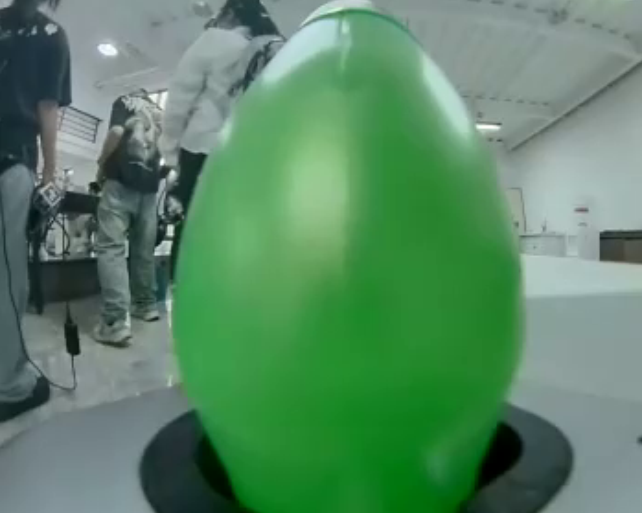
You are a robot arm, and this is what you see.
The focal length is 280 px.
Query: How far is pixel (328, 127) located from pixel (137, 341)? In cm, please.
Result: 198 centimeters
Query: Of the two, pixel (328, 127) and pixel (556, 252), which one is farther back?
Result: Pixel (556, 252)
Query: Pixel (514, 74) or pixel (137, 341): which one is farther away from the camera?
Result: Pixel (514, 74)
Query: Depth of pixel (140, 6) from the viewer? In cm, please.
Result: 218 centimeters
Query: Quick one: depth of pixel (184, 8)? In cm, please.
Result: 228 centimeters
Query: Quick one: depth of pixel (536, 48)? In cm, please.
Result: 219 centimeters
Query: How far off is pixel (184, 8) from pixel (140, 6)? In cm, please.
Result: 56 centimeters
Query: Now find how far pixel (536, 48) is from pixel (556, 252). In cm, please.
Result: 303 centimeters
